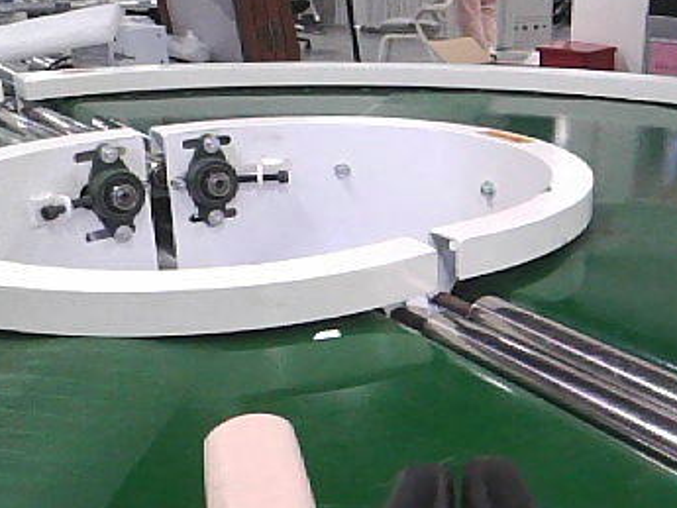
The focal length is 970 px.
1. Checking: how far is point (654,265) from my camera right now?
0.755 m
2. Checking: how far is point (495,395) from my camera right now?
0.549 m
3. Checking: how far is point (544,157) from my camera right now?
0.966 m
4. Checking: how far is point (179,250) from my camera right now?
1.169 m
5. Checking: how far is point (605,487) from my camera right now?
0.451 m
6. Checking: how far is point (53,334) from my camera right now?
0.653 m
